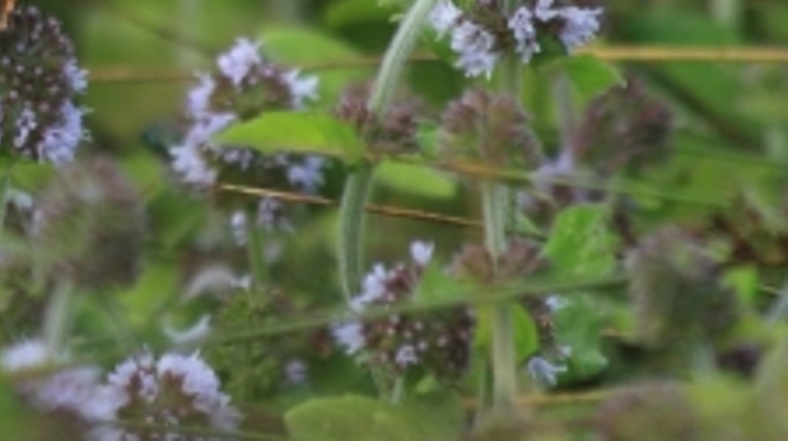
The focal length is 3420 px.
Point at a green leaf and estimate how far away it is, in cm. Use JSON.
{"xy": [295, 134], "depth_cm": 45.1}
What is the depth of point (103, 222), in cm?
44.8
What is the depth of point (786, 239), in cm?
46.0
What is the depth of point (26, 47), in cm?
47.6
